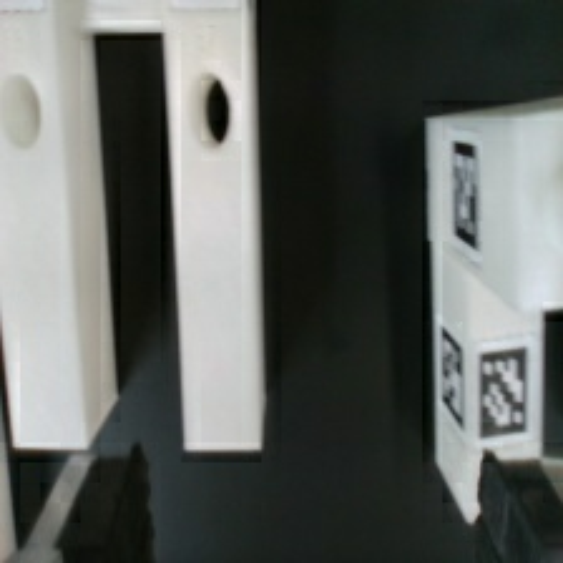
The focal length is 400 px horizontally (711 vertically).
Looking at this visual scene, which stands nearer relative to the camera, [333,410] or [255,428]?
[255,428]

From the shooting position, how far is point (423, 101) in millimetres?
174

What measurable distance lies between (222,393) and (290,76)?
0.08m

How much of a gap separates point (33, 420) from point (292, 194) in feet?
0.39

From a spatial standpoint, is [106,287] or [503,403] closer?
[503,403]

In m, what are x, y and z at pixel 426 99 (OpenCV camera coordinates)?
(0.061, -0.044, 0.173)

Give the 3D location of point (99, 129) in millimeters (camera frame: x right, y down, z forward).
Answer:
(-82, -37, 176)

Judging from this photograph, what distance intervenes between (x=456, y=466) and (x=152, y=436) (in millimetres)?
138

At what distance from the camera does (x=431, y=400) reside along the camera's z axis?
0.19 m

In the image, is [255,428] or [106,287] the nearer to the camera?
[255,428]

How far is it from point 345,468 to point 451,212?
0.08 meters

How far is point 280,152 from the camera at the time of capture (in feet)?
0.58

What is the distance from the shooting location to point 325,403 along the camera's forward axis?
190mm

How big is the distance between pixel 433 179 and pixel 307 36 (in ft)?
0.21

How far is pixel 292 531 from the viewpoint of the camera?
197 mm

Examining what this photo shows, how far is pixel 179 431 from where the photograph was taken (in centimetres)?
19.2

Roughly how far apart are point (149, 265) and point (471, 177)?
0.445 ft

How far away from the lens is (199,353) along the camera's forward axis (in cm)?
15.6

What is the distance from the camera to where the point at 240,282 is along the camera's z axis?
0.500 ft

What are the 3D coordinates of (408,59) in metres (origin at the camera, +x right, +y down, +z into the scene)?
(0.053, -0.053, 0.172)

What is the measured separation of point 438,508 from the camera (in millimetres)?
195
